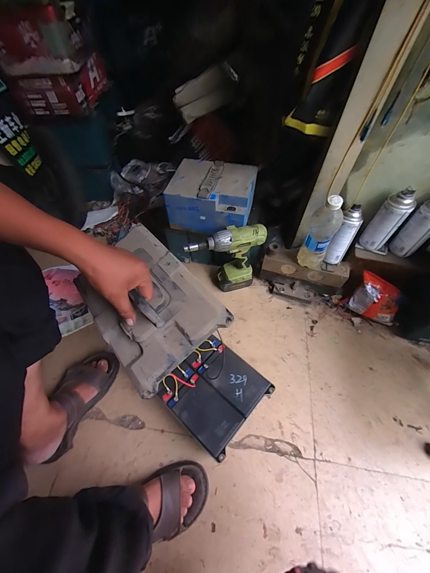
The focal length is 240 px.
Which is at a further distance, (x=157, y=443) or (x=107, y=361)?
(x=107, y=361)

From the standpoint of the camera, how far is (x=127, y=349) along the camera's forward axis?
0.42m

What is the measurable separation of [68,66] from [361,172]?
81.6 centimetres

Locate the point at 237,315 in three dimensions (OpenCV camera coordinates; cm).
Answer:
(6.7, 9.4, 75.9)

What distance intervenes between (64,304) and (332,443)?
859 millimetres

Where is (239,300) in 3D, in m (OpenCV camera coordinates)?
(0.077, 0.050, 0.795)

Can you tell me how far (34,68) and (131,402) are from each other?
0.95m

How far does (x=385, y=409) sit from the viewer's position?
2.042 feet

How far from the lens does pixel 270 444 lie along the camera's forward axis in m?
0.57

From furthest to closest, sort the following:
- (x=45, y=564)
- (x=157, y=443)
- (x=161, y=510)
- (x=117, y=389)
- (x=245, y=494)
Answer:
(x=117, y=389), (x=157, y=443), (x=245, y=494), (x=161, y=510), (x=45, y=564)

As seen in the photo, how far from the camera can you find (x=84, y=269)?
322mm

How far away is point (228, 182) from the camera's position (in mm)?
669

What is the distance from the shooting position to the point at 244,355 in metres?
0.69

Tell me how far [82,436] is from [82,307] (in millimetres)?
376

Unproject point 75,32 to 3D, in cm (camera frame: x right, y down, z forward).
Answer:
(-37.5, -67.7, 63.4)

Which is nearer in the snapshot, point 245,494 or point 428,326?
point 245,494

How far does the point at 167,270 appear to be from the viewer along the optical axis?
1.506 ft

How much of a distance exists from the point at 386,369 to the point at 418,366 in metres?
0.09

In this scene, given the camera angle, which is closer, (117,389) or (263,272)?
(117,389)

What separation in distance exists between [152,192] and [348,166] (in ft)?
2.28

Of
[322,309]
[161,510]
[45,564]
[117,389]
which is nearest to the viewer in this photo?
[45,564]

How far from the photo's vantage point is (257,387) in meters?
0.55

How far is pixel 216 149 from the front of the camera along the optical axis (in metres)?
0.84
